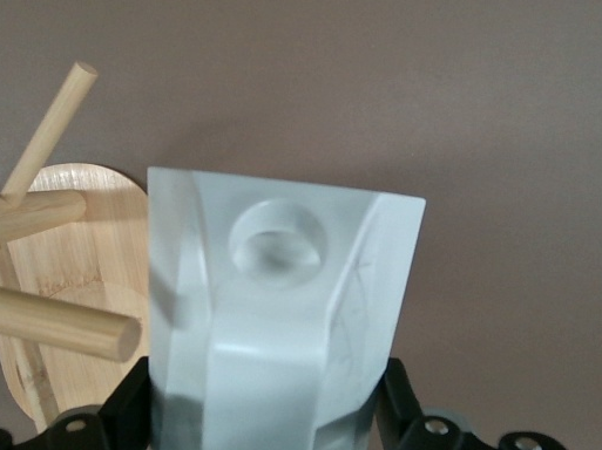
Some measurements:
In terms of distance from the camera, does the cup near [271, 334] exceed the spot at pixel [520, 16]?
No
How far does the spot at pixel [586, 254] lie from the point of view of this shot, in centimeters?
45.7 centimeters
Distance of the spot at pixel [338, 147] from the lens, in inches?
15.4 inches
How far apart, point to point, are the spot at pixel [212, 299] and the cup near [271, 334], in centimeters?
1.6 centimeters
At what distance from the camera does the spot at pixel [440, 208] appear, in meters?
0.418 meters
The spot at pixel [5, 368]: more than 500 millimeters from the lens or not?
No
